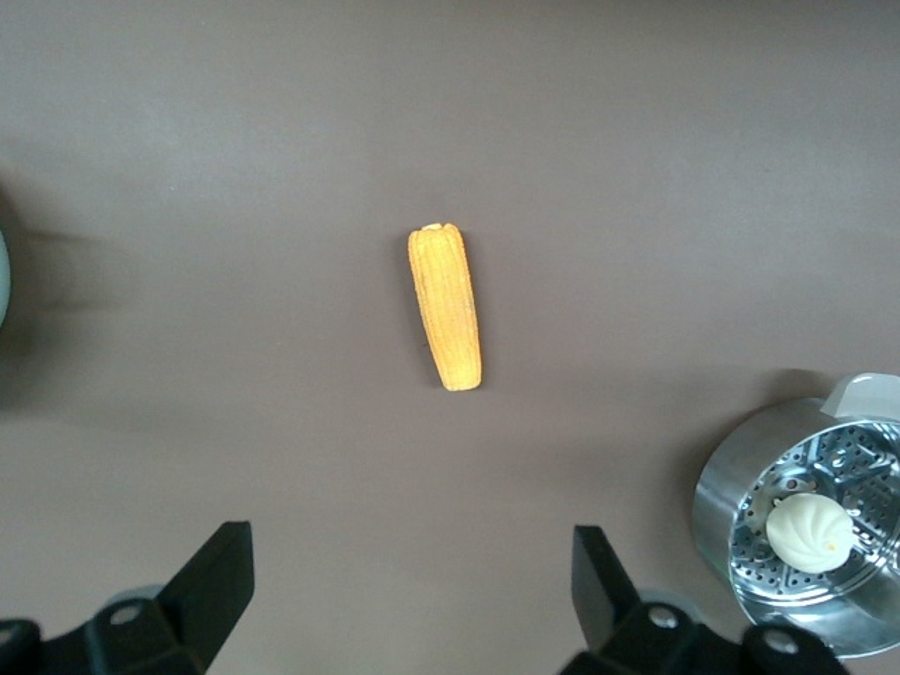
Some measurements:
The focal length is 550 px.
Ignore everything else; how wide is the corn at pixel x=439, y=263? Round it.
0.05 m, roughly.
